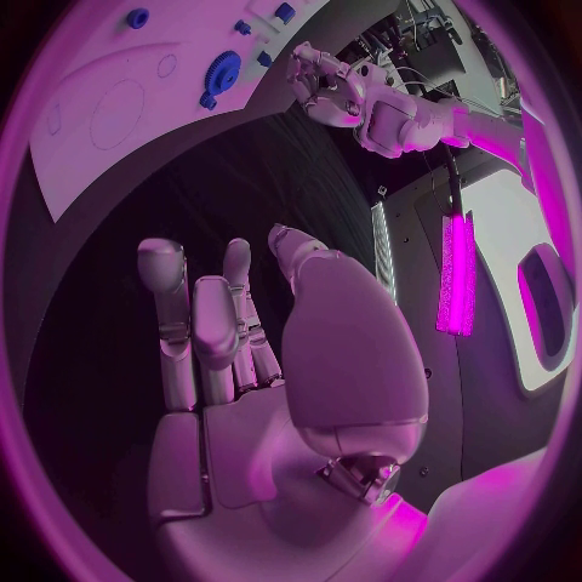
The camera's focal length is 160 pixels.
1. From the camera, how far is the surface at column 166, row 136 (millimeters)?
166 millimeters
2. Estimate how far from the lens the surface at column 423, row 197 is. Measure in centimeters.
171.5 centimeters
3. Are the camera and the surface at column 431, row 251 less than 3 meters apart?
yes
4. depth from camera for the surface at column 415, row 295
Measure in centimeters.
141.3 centimeters
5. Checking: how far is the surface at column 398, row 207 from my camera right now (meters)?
2.114 meters
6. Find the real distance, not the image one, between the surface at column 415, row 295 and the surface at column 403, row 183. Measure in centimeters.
177.1 centimeters
